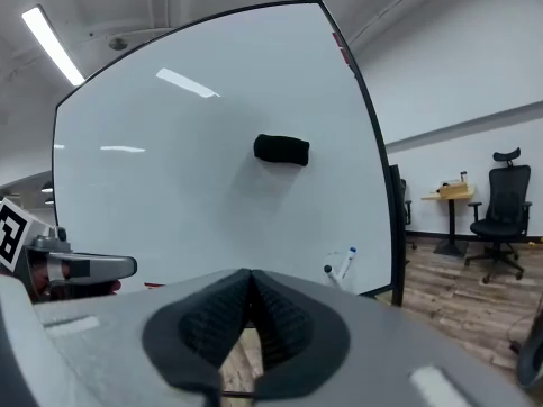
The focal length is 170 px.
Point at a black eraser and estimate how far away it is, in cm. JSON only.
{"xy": [281, 150], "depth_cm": 34.6}
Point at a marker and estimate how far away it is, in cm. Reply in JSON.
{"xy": [349, 260], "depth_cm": 36.3}
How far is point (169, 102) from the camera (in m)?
0.416
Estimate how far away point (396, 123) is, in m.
2.054
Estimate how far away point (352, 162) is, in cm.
36.6
